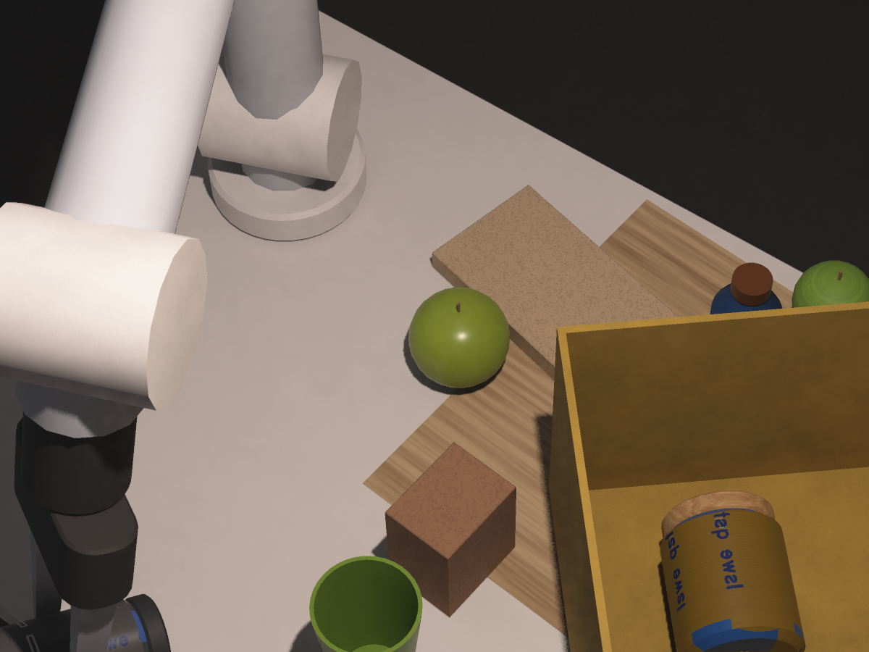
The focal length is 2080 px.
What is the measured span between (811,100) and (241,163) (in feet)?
4.522

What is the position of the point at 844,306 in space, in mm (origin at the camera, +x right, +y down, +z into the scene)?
(278, -14, 1410)

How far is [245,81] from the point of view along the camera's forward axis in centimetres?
160.7

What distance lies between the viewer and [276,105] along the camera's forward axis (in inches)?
63.85

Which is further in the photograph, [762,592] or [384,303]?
[384,303]

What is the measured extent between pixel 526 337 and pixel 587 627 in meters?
0.341

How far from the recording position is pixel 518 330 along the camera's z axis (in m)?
1.645

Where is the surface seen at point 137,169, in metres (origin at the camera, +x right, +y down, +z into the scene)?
(-0.170, -0.090, 1.191)

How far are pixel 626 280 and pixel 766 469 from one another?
19.8cm

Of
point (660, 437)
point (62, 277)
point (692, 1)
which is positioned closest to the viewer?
point (62, 277)

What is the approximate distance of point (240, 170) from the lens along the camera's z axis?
172.5cm

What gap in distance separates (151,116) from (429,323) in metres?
0.435

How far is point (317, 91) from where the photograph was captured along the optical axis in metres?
1.631

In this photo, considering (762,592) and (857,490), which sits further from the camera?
(857,490)

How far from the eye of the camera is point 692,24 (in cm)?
295.1

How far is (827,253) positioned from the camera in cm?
272.0

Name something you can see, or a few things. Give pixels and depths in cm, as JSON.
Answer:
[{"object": "jar", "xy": [729, 576], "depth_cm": 144.0}]

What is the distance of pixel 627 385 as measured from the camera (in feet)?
4.804
